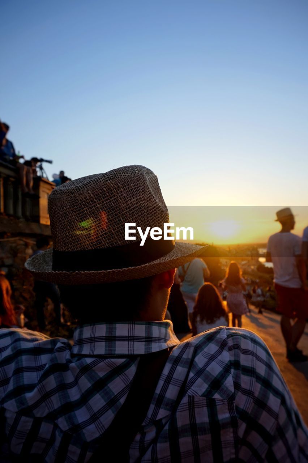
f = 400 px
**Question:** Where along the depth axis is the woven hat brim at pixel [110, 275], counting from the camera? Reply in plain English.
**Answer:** The camera is 0.606 m from the woven hat brim at pixel [110, 275].

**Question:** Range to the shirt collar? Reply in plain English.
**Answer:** Roughly 0.597 m from the viewpoint.

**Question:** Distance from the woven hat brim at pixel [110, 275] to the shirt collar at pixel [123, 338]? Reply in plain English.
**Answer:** I get 0.094 m.

